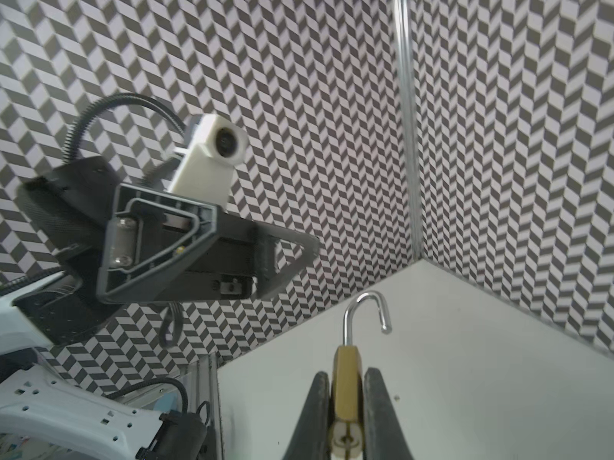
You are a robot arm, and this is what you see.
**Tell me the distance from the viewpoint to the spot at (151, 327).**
66.4 centimetres.

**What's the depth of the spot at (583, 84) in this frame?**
37.3 centimetres.

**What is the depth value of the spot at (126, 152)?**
56.9 centimetres.

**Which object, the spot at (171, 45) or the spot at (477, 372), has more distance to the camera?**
The spot at (171, 45).

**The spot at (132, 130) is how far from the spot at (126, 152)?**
4.3 centimetres.

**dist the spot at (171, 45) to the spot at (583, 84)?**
73.1 centimetres.

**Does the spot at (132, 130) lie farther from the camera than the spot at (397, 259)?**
No.

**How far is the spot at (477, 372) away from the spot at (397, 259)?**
45.9 centimetres.

